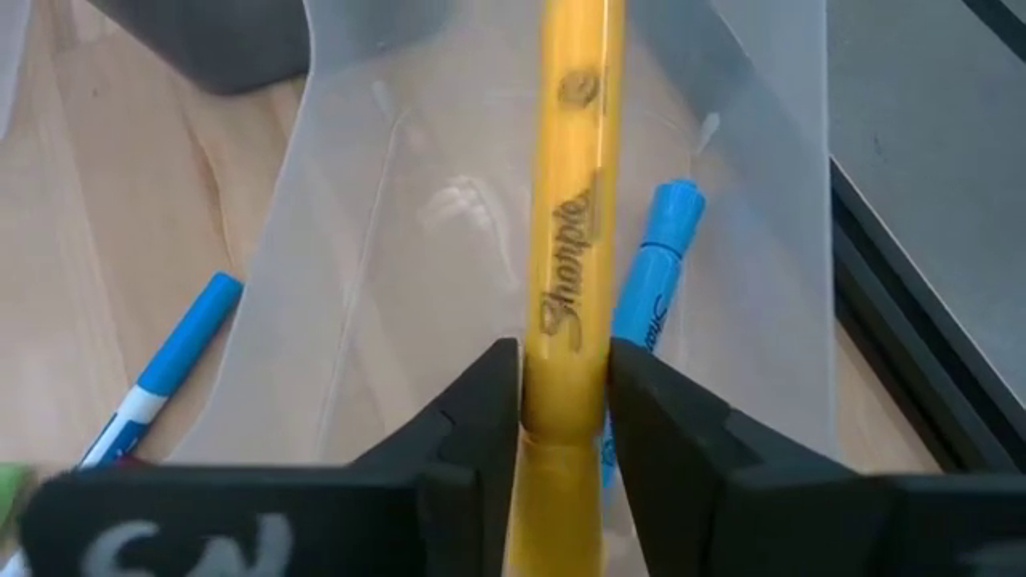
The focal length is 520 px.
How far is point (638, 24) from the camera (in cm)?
22.3
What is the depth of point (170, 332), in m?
0.195
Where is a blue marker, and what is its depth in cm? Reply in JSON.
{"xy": [678, 202], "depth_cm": 18.1}
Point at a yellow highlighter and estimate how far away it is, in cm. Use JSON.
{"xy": [557, 513], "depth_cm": 9.7}
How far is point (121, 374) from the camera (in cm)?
19.1
